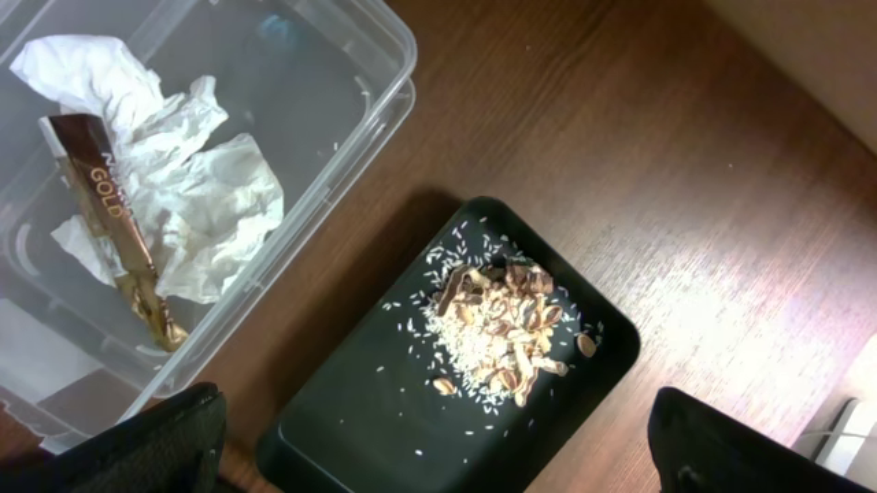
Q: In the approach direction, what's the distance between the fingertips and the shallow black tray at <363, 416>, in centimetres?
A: 20.4
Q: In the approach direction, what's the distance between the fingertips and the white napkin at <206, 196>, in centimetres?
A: 23.7
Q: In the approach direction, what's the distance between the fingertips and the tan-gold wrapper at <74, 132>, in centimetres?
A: 20.7
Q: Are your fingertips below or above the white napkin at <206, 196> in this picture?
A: below
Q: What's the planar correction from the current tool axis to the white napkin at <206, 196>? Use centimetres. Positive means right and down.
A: (-16.9, 3.1)
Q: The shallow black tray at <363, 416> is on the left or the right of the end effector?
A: left
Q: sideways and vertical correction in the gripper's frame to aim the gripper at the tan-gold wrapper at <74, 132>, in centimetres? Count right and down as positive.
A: (-22.7, -2.1)
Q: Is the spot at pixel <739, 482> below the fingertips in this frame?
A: yes
